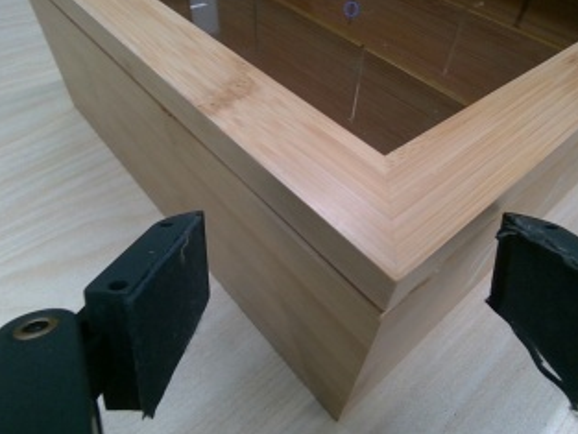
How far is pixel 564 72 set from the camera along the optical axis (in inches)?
4.27

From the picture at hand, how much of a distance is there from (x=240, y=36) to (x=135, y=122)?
9.9 cm

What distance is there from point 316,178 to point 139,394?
4.8cm

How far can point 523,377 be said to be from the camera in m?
0.14

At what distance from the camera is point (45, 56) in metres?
0.29

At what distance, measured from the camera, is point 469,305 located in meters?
0.16

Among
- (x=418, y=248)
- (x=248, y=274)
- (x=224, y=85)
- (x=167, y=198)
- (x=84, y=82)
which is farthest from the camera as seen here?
(x=84, y=82)

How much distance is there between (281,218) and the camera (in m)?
0.09

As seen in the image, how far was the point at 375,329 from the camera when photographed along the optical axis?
7.6cm

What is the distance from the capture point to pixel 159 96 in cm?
10.8

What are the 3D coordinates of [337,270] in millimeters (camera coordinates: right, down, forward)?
(9, 10, 77)

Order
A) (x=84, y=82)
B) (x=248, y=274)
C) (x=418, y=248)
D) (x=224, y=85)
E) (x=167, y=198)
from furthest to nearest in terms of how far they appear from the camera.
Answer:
(x=84, y=82)
(x=167, y=198)
(x=248, y=274)
(x=224, y=85)
(x=418, y=248)

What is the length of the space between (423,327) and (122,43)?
120 mm

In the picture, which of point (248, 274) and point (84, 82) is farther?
point (84, 82)

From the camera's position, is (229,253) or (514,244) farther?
(229,253)

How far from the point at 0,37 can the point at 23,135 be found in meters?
0.13

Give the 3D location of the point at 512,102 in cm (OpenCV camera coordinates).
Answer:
(5.5, -2.8, 9.5)

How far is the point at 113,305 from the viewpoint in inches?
2.52

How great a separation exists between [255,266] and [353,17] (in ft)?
0.69

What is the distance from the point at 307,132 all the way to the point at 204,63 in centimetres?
3.6

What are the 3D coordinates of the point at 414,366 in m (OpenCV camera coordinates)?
(0.047, 0.055, 0.145)

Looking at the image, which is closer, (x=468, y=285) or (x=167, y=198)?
(x=468, y=285)

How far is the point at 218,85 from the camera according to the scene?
0.10 m
